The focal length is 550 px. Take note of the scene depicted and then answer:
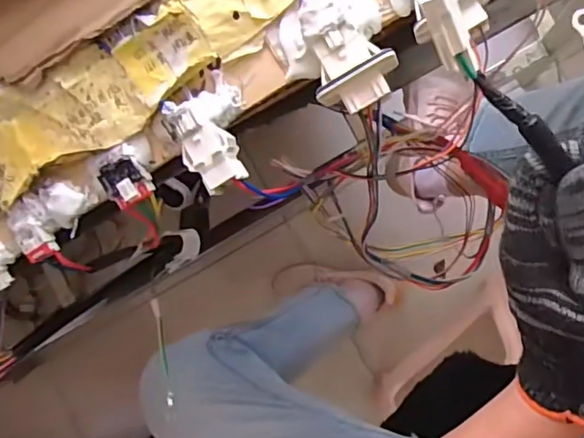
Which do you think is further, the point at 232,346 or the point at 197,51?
the point at 232,346

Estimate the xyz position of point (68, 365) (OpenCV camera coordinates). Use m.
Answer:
(-0.467, 0.311, 1.246)

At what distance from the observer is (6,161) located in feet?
1.060

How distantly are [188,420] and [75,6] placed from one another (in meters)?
0.475

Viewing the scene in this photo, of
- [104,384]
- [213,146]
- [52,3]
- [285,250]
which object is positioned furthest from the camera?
[104,384]

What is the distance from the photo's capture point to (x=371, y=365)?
1059 mm

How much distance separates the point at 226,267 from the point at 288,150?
341mm

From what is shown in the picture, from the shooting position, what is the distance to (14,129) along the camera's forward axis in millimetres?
323

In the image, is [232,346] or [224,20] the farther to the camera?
[232,346]

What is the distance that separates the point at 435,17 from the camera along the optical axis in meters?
0.182

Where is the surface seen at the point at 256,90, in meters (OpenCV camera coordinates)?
(-0.018, -0.068, 0.292)

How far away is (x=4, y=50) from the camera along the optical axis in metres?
0.315

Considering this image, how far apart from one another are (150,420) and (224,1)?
552mm

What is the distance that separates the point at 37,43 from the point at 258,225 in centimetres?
64.2

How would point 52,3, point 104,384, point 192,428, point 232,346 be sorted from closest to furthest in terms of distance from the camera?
point 52,3 → point 192,428 → point 232,346 → point 104,384

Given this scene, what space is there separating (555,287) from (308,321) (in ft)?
2.086

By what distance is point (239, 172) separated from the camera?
28.2 cm

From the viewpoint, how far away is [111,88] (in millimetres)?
307

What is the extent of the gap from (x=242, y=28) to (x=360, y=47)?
0.067m

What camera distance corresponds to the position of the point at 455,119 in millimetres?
712

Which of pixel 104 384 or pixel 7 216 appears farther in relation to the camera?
pixel 104 384

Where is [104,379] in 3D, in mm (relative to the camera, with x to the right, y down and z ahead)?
(-411, 359, 1302)

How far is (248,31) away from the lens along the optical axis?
0.950 ft
